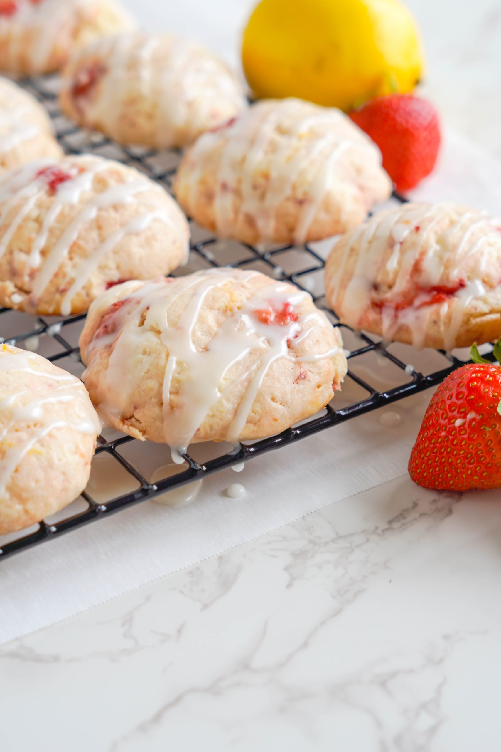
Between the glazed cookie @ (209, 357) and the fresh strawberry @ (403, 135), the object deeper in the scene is the fresh strawberry.
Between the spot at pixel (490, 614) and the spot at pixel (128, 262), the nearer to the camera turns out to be the spot at pixel (490, 614).
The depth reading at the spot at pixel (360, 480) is 0.309 meters.
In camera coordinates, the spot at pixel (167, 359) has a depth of 0.300 meters.
